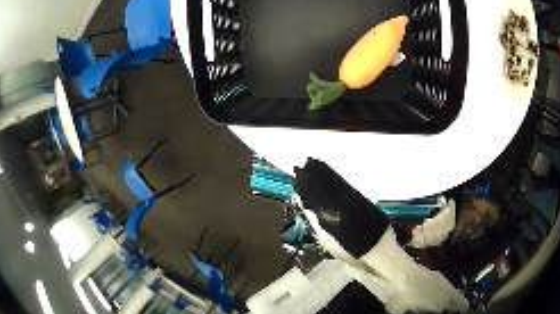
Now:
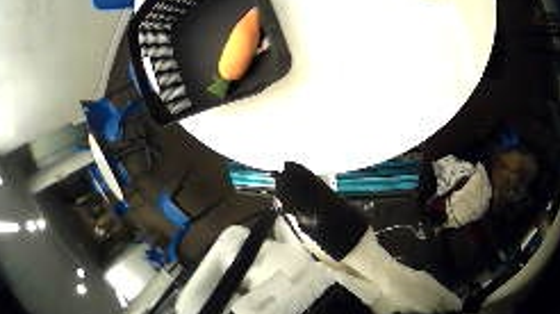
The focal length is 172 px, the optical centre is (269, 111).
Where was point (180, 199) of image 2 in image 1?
[145, 170]
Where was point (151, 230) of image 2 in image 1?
[100, 190]
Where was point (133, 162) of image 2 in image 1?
[97, 118]
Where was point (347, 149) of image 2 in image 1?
[412, 182]
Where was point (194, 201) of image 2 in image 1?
[160, 175]
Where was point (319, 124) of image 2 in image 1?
[403, 156]
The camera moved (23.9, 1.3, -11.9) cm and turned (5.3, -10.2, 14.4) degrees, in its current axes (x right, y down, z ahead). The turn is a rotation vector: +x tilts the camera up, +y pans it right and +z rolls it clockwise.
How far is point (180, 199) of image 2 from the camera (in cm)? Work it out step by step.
In image 1: (145, 170)
Lens distortion: too large to triangulate
Estimated depth ≈ 239.6 cm
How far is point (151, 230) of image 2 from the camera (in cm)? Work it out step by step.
In image 1: (100, 190)
Lens distortion: too large to triangulate
Estimated depth ≈ 392.8 cm
